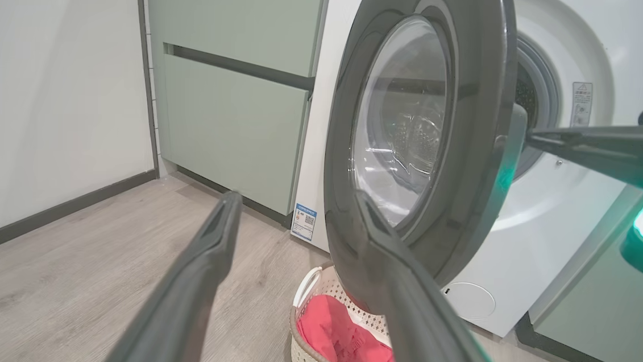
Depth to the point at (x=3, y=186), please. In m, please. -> around 0.631 metres
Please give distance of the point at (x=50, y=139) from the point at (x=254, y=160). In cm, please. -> around 54.9 centimetres
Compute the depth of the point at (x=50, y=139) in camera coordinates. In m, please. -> around 0.686 metres
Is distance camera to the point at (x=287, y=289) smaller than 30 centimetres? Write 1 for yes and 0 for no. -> 0
